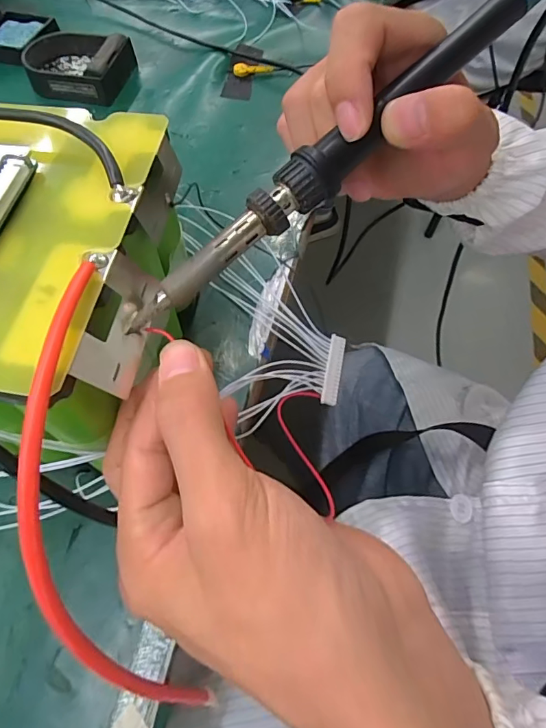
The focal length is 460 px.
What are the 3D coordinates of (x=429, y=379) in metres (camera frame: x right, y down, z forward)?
(0.160, 0.004, 0.515)

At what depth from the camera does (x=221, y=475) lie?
0.468 ft

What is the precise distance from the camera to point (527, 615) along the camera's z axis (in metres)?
0.30

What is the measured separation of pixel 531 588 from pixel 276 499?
0.722 feet

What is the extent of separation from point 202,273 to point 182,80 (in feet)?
1.18

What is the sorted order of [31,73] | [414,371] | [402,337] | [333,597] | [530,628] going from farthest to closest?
[402,337] → [414,371] → [31,73] → [530,628] → [333,597]

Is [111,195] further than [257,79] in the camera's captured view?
No

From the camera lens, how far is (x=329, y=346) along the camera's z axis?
298 millimetres

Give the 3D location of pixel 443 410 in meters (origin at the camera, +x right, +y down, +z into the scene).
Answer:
(0.157, 0.032, 0.473)

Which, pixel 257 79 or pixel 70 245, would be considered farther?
pixel 257 79

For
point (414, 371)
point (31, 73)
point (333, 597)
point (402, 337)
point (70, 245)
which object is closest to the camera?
point (333, 597)

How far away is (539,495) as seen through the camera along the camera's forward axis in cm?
30.7

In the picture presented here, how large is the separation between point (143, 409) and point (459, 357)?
3.611 ft

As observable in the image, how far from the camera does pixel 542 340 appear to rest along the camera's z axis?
1124mm

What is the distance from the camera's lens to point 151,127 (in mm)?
191

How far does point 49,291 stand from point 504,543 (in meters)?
0.29

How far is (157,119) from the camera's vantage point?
7.61 inches

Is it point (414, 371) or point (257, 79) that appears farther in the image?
point (414, 371)

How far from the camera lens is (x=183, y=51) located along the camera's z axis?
0.43m

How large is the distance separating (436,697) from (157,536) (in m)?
0.09

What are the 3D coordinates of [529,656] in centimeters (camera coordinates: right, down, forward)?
(12.9, 14.0, 29.2)

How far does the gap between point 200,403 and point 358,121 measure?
111 millimetres

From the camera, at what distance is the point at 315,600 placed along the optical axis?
0.459 feet
